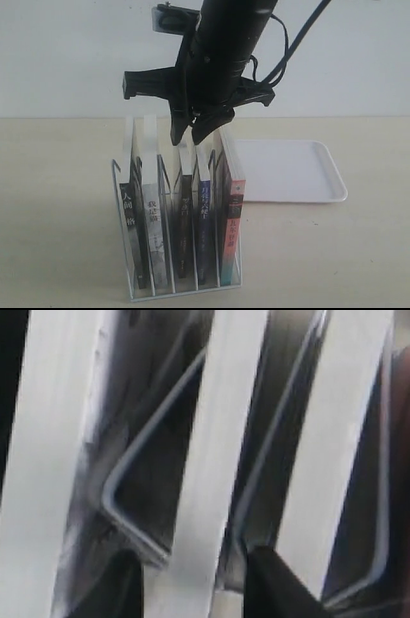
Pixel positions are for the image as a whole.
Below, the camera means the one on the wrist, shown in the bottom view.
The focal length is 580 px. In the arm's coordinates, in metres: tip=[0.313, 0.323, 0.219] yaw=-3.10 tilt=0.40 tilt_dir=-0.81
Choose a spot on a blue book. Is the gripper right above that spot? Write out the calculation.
Blue book: pixel (345, 414)
Spot straight below the gripper: (203, 578)
Offset right in the picture ≈ 0.029 m
Offset up in the picture ≈ 0.037 m
Picture right, in the arm's axes = (cos(yaw), sin(yaw)) = (cos(-3.10), sin(-3.10)) = (-0.999, -0.042)
Picture up, in the arm's axes = (-sin(yaw), cos(yaw)) = (0.042, -0.999)
Move = offset right × picture right + offset up × picture up = 0.029 × (-0.999, -0.042) + 0.037 × (0.042, -0.999) = (-0.027, -0.038) m
Goal = tip + move = (0.313, 0.323) + (-0.027, -0.038) = (0.286, 0.285) m
Distance to move = √((-0.027)² + (-0.038)²) = 0.047 m
Lined up (within 0.02 m)? 0.047 ≥ 0.02, so no
